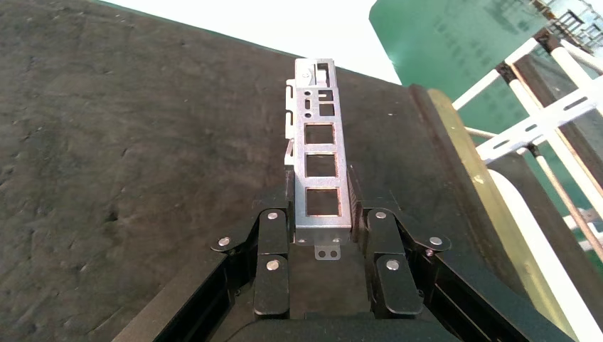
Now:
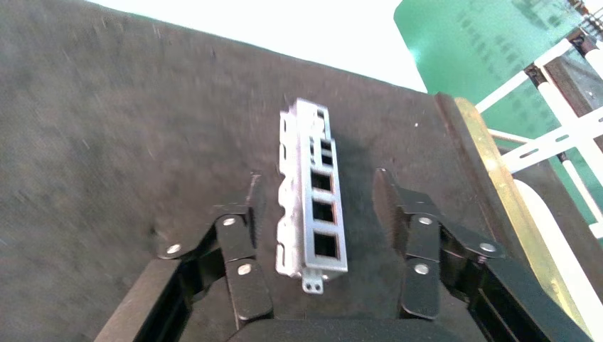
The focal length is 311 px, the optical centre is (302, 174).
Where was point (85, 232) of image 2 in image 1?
[38, 218]
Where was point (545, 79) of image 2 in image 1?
[515, 76]
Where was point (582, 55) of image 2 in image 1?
[548, 53]
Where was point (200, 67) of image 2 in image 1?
[166, 54]
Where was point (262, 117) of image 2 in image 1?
[231, 105]
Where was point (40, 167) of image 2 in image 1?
out of view
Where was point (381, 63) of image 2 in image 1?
[357, 59]
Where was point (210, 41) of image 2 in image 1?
[177, 29]
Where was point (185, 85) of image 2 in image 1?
[150, 71]
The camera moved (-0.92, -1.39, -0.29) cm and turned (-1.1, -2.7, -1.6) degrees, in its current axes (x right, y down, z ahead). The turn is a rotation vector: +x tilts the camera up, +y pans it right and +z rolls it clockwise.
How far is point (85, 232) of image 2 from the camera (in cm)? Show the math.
Same point in image 1: (38, 218)
Lens distortion: small
Corrected for the turn = (38, 218) rotated by (1.1, 2.7, 1.6) degrees = (62, 204)
Shift in y = 204 − 232 = -28 px
Pixels from centre = 204 − 174 = 30 px
Depth = (focal length × move down − pixels from centre × move ahead) / shift = (311 × (-1.39) − 30 × (-0.29)) / (-28) = (-432.29 − (-8.7)) / (-28) = -423.59 / (-28) = 15.1 cm
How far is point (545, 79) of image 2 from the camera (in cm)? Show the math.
Same point in image 1: (515, 76)
Lens distortion: small
Corrected for the turn = (515, 76) rotated by (1.1, 2.7, 1.6) degrees = (542, 72)
Shift in y = 72 − 79 = -7 px, too small to triangulate
Depth by eye ≈ 77.5 cm
